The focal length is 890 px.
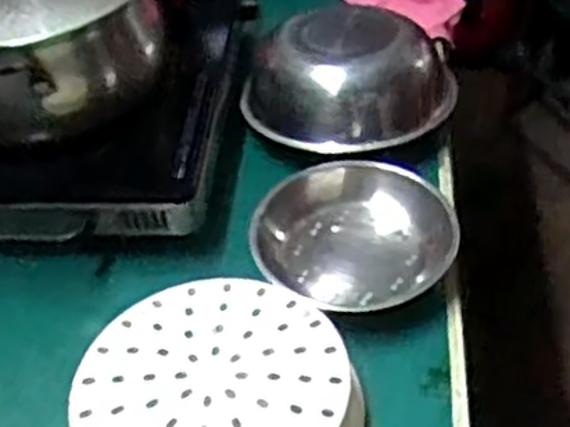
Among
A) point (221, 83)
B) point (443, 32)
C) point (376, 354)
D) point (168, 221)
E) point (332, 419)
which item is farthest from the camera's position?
point (443, 32)

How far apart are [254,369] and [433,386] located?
142mm

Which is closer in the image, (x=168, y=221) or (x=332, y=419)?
(x=332, y=419)

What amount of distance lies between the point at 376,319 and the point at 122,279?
0.230 meters

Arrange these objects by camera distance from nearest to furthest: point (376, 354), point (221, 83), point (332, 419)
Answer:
point (332, 419)
point (376, 354)
point (221, 83)

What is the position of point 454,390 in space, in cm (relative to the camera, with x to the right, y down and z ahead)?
(13.1, 13.7, 67.7)

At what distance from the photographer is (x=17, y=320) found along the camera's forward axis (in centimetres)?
75.9

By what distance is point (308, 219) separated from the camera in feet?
2.640

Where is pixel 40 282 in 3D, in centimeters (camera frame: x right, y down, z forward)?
(-20.5, 5.8, 79.2)

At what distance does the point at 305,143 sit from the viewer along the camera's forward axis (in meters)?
0.865

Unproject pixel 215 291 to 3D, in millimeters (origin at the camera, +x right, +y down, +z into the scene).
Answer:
(-52, 61, 704)

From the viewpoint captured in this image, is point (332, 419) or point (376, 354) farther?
point (376, 354)

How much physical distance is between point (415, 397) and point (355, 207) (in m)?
0.216

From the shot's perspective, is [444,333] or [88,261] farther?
[88,261]

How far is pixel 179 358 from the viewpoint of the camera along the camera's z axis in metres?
0.653

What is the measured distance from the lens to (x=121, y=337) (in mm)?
679

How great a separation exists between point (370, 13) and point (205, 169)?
25.6cm

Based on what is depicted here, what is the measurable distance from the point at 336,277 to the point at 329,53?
24.7cm

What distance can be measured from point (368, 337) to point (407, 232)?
13.9 centimetres

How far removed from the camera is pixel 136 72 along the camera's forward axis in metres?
0.839

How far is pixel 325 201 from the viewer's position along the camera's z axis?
81.5cm

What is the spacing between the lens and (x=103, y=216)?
771 millimetres

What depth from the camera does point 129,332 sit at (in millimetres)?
681
